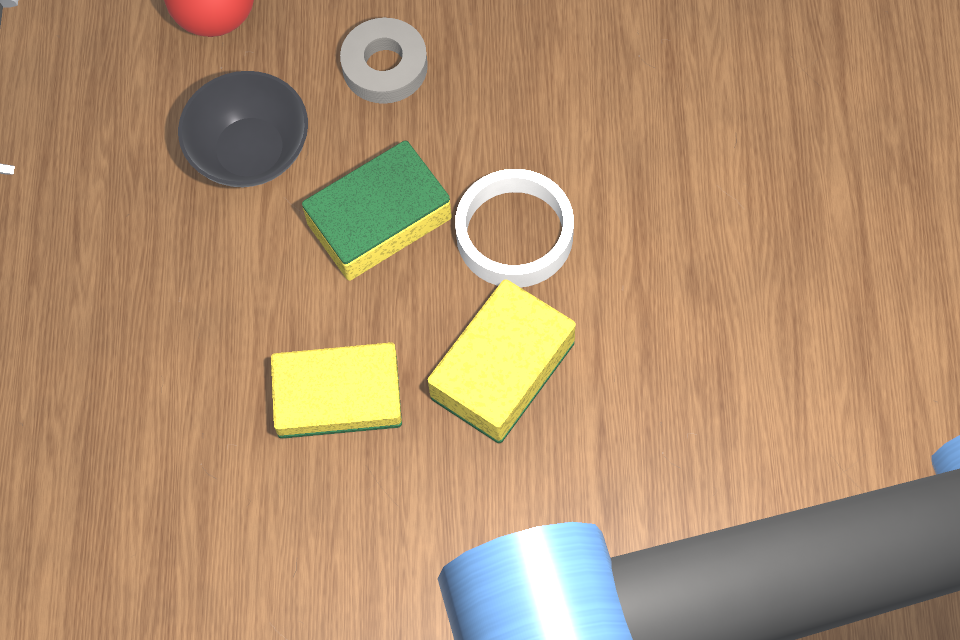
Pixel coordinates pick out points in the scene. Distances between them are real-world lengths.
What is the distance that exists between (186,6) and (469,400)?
40.8 cm

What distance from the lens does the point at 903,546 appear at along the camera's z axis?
1.01m

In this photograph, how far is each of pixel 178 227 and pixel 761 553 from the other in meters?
0.62

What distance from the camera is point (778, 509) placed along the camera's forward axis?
4.261 ft

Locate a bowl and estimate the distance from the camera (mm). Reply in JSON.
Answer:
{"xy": [243, 128], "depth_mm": 1437}

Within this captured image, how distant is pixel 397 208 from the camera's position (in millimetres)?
1367

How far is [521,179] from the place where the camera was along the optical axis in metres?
1.39

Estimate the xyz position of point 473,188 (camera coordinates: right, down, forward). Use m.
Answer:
(-0.005, -0.103, 1.386)

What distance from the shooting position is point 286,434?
1.32 m

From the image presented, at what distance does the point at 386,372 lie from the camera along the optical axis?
4.349 feet

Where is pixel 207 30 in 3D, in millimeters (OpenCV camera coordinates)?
(-223, -237, 1441)

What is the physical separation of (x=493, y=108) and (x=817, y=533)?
562mm

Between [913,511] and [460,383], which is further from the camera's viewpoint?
[460,383]

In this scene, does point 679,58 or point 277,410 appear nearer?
point 277,410

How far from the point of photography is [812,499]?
1.30m

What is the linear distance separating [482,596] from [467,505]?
1.288 feet

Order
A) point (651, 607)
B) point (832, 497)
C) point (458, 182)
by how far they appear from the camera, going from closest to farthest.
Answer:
point (651, 607), point (832, 497), point (458, 182)

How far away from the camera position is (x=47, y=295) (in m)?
1.39
